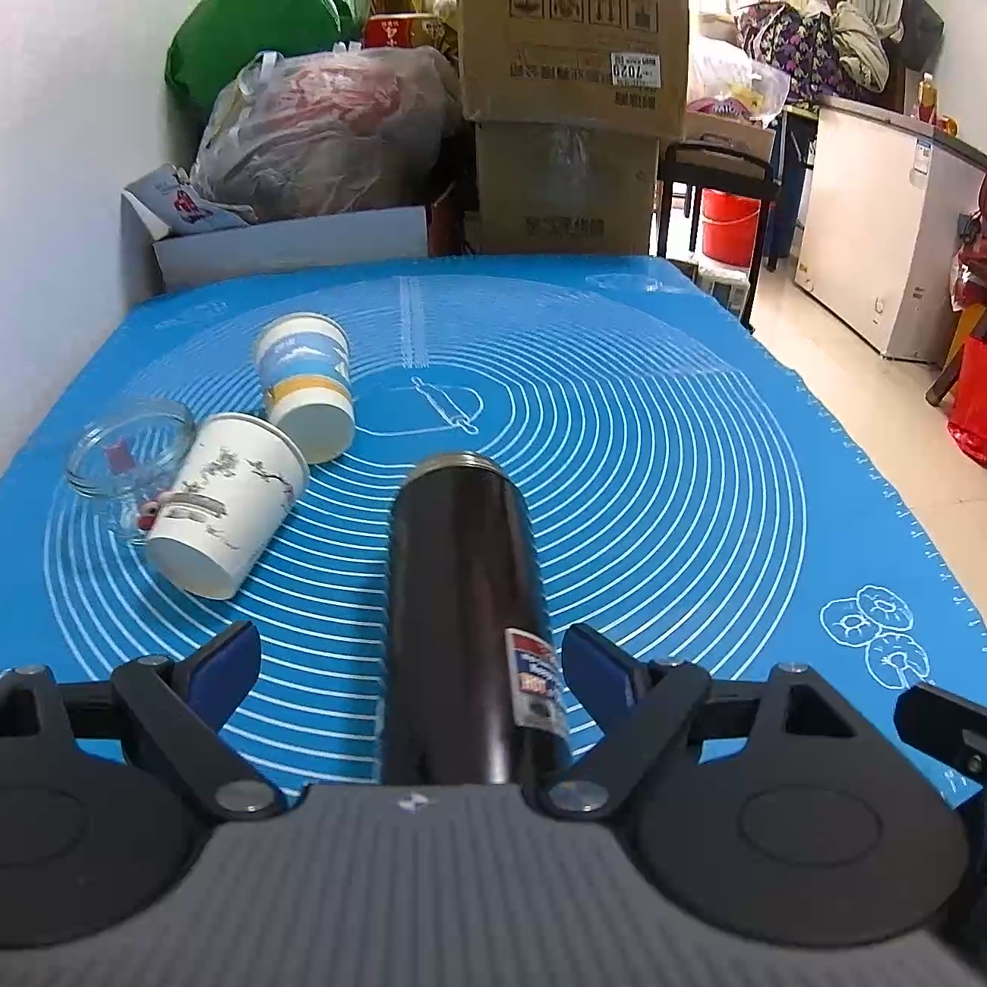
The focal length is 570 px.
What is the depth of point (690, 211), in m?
1.858
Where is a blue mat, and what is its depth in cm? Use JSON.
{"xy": [679, 471], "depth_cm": 33.4}
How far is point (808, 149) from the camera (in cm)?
156.5
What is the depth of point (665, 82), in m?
0.471
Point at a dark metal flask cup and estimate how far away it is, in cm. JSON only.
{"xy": [466, 593], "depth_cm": 19.5}
